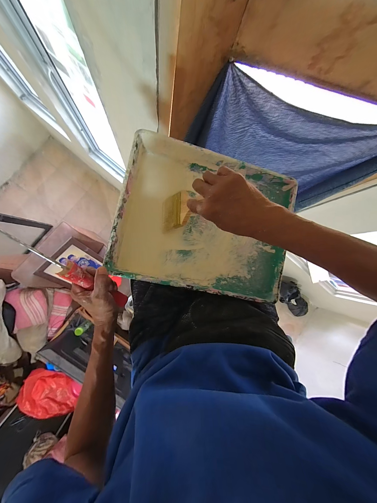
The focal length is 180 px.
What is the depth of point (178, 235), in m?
0.354
